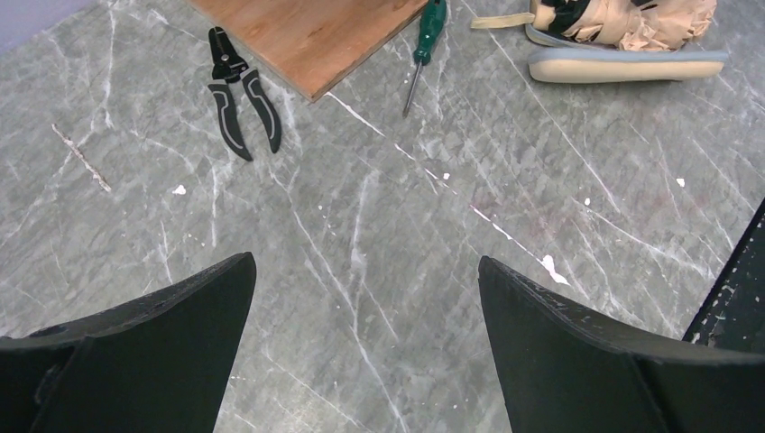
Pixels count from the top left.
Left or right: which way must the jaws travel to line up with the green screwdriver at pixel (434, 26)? Right
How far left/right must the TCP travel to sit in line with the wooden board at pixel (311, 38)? 3.0in left
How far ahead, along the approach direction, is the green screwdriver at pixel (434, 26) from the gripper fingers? 14.3in
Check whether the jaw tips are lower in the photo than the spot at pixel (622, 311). No
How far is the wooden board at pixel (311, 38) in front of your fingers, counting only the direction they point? 13.6in
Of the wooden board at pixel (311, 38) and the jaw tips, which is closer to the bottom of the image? The jaw tips
